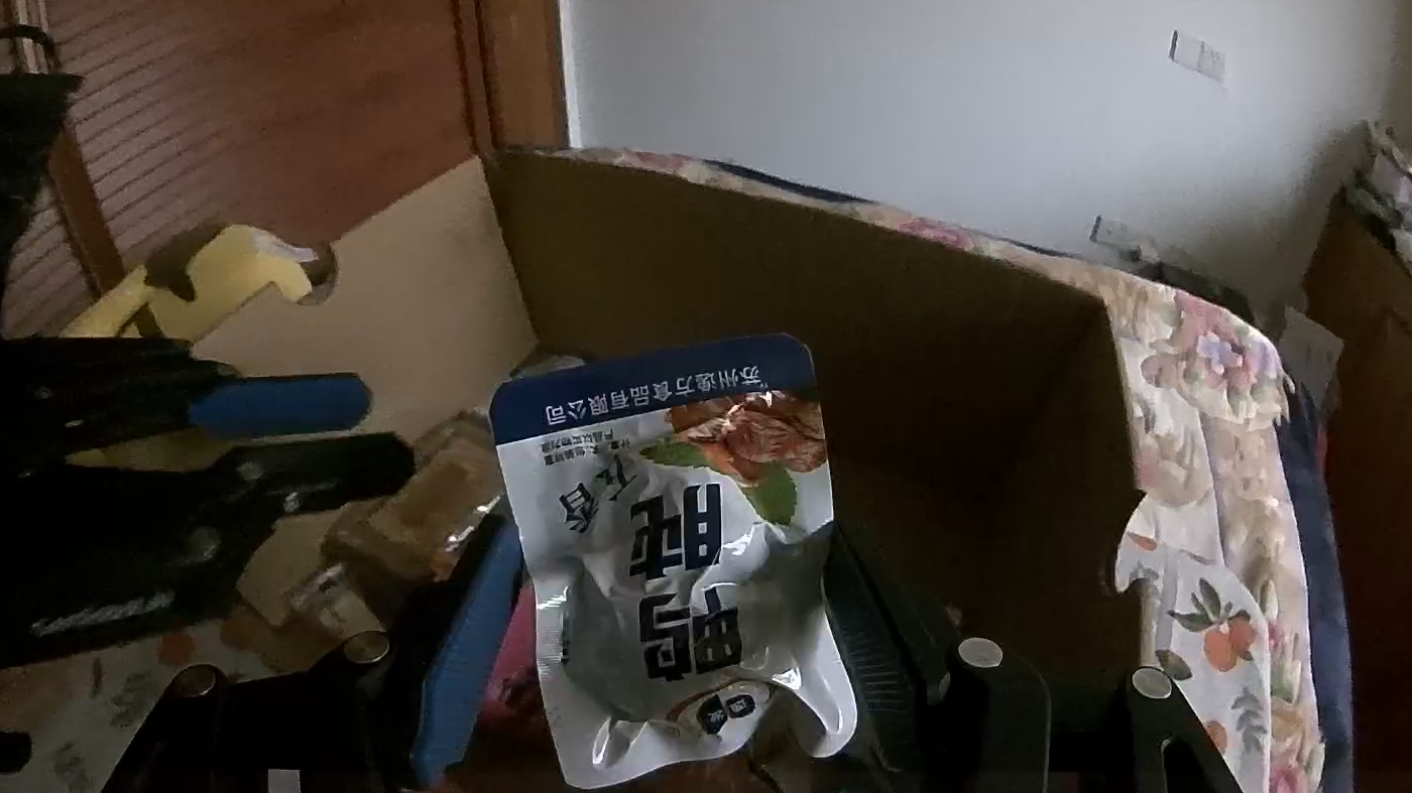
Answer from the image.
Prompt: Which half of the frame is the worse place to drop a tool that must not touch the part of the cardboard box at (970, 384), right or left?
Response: right

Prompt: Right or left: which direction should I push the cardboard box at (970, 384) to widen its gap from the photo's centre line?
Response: right

